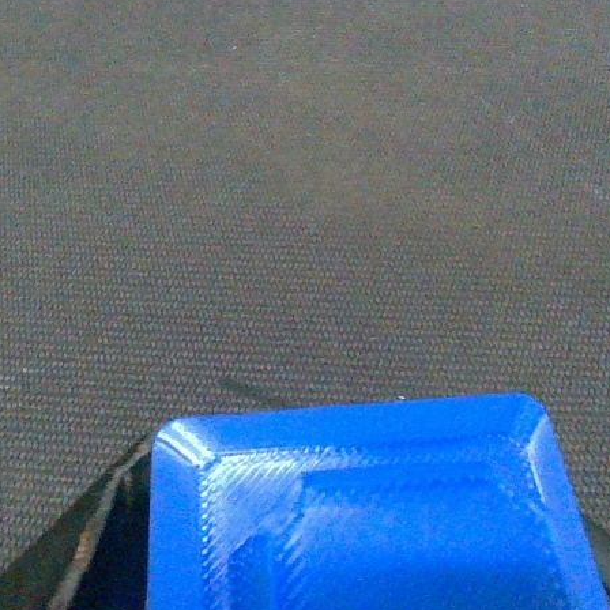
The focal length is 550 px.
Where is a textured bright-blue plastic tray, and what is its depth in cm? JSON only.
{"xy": [396, 523], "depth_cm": 6.4}
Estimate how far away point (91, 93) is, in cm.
20.4
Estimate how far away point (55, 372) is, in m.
0.146
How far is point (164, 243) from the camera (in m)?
0.167
